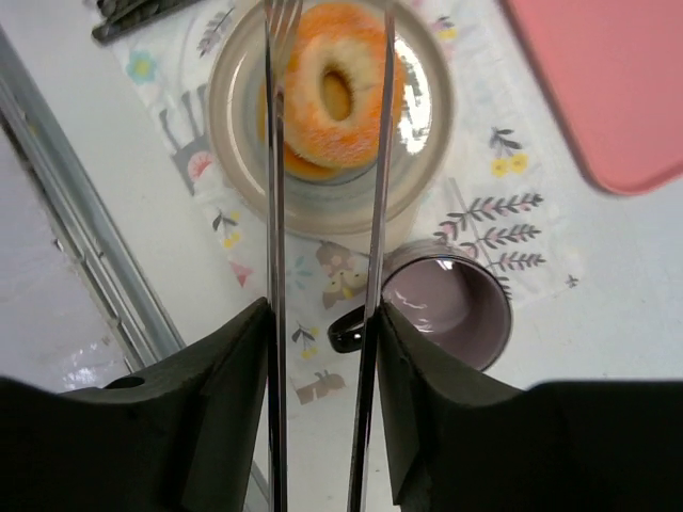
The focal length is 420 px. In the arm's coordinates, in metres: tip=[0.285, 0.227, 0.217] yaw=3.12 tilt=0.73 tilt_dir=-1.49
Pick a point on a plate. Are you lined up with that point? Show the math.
Plate: at (331, 210)
Where the gripper would land, going straight down: (354, 246)
Offset right in the picture ≈ -0.020 m
Offset up in the picture ≈ 0.028 m
Picture right, in the arm's axes = (cos(yaw), sin(yaw)) = (cos(3.12), sin(3.12)) = (-1.000, 0.022)
Picture up, in the arm's axes = (-sin(yaw), cos(yaw)) = (-0.022, -1.000)
Move = offset right × picture right + offset up × picture up = -0.020 × (-1.000, 0.022) + 0.028 × (-0.022, -1.000) = (0.019, -0.028) m
Target = tip + move = (0.285, 0.227) + (0.019, -0.028) = (0.304, 0.199) m
Distance to move = √(0.019² + (-0.028)²) = 0.034 m
Lined up (within 0.02 m)? 0.034 ≥ 0.02, so no
